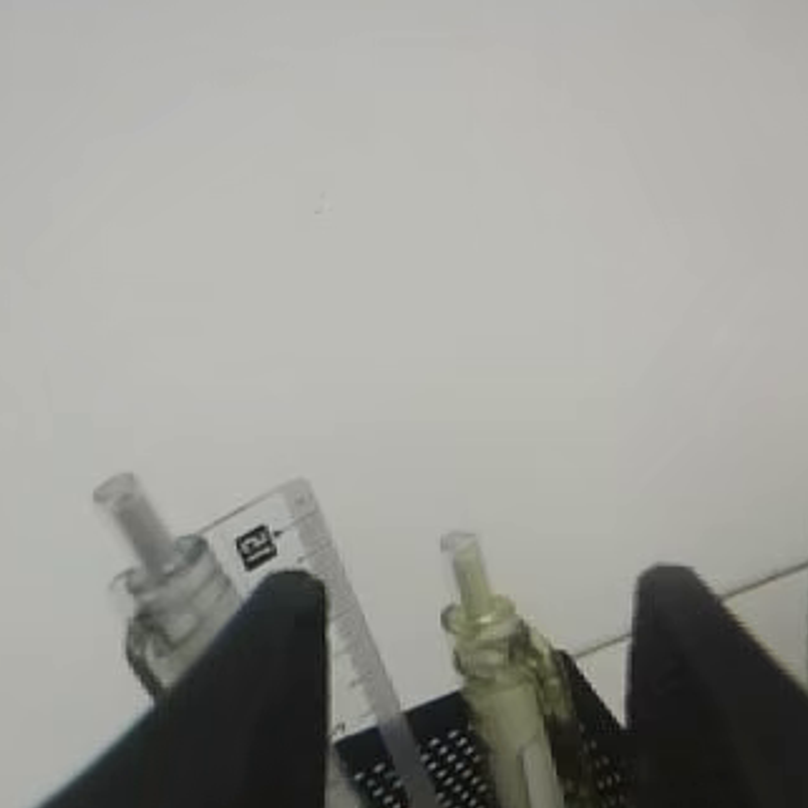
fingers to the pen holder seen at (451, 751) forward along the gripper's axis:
63 millimeters
